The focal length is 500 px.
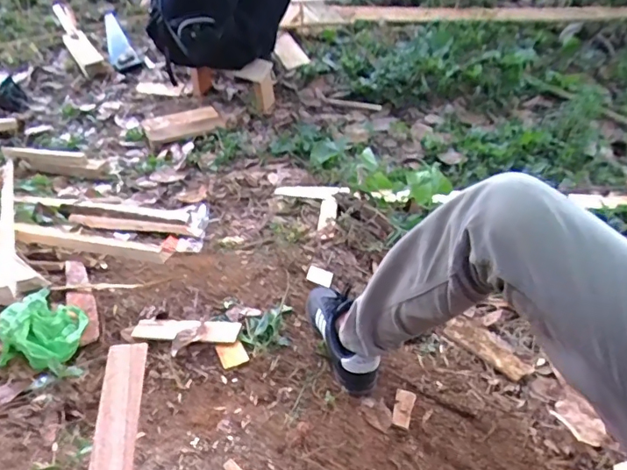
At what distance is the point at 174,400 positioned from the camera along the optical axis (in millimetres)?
855

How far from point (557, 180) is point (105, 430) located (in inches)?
67.01

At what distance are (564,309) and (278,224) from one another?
3.292ft

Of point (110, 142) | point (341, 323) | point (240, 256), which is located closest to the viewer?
point (341, 323)

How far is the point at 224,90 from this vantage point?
2.389 m

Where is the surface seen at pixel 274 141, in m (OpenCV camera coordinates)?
(-0.159, -0.385, 2.074)

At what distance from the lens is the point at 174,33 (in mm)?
1929

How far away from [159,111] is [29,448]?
67.60 inches

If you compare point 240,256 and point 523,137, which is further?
point 523,137

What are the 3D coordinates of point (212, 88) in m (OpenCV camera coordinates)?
(-0.480, -0.699, 2.390)

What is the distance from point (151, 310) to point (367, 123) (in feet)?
4.924

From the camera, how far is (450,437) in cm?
82.9

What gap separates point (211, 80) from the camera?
7.825ft

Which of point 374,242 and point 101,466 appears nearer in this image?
point 101,466

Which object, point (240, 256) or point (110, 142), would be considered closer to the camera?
point (240, 256)

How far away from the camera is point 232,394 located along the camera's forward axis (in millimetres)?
856

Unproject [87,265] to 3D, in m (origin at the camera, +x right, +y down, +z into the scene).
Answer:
(-0.543, 0.073, 1.207)

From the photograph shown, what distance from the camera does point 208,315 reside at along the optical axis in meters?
1.047

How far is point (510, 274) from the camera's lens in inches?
20.93

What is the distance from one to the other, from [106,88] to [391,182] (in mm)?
1481

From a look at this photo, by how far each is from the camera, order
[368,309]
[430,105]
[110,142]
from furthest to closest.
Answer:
[430,105] > [110,142] > [368,309]

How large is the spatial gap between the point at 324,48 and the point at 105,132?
129.5 cm

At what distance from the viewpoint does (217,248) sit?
138.7 centimetres
